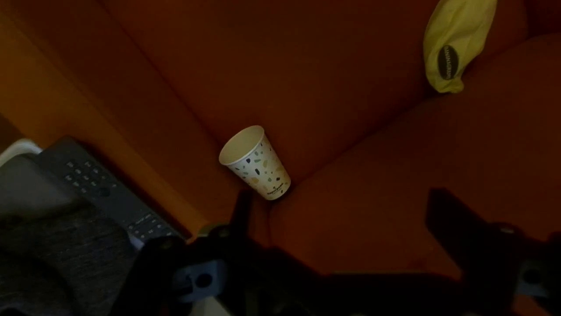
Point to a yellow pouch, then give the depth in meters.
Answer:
[464, 28], 0.477 meters

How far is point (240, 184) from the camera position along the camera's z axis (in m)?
0.561

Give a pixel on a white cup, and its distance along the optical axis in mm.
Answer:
(263, 169), 515 mm

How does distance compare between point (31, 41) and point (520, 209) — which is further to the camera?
point (520, 209)

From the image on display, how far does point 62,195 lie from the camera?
23.55 inches

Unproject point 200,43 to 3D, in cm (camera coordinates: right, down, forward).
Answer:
(-12.5, -17.9, 49.5)

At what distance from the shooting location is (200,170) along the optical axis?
0.462 metres

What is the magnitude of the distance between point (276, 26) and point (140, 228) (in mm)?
343

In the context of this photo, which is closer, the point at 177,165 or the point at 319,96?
the point at 177,165

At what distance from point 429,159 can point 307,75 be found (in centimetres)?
22.9

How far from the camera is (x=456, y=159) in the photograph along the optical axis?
1.488ft

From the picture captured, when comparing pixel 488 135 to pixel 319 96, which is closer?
pixel 488 135

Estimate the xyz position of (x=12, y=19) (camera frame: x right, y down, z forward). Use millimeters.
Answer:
(-258, -134, 308)

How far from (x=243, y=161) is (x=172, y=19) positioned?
0.237 m

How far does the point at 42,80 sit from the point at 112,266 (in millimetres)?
413

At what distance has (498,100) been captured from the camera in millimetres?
479

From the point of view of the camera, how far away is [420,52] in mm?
525

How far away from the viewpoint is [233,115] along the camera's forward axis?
0.549 m

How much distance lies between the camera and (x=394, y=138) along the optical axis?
1.788 feet
